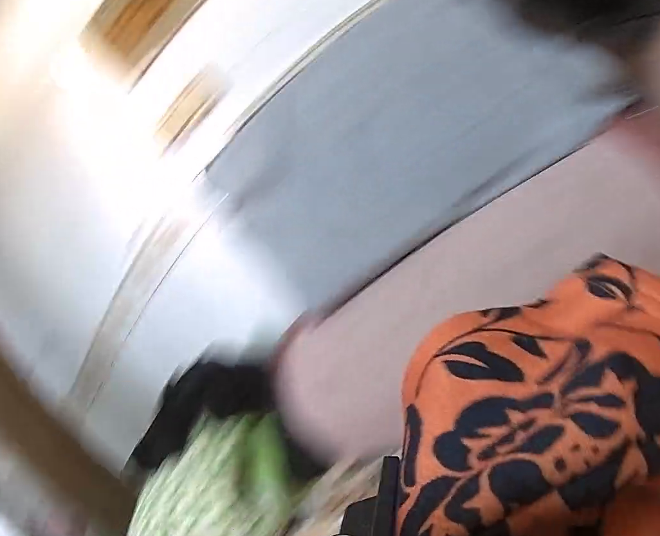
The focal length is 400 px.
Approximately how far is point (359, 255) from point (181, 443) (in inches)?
18.54

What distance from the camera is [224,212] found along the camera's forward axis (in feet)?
2.181

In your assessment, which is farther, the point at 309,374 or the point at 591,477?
the point at 309,374

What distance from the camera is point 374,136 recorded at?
544mm

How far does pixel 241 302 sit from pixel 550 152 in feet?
2.156

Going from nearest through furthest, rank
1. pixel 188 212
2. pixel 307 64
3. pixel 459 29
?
pixel 459 29, pixel 307 64, pixel 188 212

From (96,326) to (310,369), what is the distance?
784mm

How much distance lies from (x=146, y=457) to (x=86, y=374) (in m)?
0.636

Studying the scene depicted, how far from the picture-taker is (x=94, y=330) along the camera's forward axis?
3.313 feet

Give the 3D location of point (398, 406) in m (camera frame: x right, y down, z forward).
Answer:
(0.084, 0.174, 0.470)

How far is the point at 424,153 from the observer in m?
0.519

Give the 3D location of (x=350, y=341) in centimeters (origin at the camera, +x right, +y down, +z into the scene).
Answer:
(2.7, 9.9, 53.0)

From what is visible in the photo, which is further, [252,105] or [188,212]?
[188,212]

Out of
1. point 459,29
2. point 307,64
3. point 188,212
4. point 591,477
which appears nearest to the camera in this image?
point 591,477

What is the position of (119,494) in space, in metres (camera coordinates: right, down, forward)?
(-0.781, 0.707, 1.075)

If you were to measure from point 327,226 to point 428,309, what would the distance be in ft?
0.683

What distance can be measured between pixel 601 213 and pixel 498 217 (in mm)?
125

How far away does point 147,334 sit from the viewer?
37.57 inches

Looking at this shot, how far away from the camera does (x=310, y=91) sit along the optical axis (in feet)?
1.889

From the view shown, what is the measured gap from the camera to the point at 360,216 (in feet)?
1.860

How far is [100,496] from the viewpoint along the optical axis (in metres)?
1.021

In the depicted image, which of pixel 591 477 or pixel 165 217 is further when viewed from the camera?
pixel 165 217

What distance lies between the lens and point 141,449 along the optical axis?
0.667 meters
